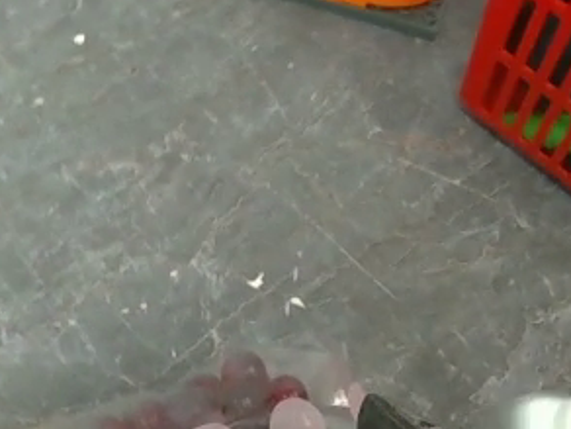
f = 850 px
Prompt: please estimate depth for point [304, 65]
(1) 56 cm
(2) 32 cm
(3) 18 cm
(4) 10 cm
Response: (1) 56 cm

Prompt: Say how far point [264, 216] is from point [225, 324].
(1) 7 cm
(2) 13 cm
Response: (1) 7 cm

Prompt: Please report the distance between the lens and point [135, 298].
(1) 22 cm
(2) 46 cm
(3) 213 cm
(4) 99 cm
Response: (2) 46 cm

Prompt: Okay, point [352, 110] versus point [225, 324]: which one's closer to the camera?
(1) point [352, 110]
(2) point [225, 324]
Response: (2) point [225, 324]

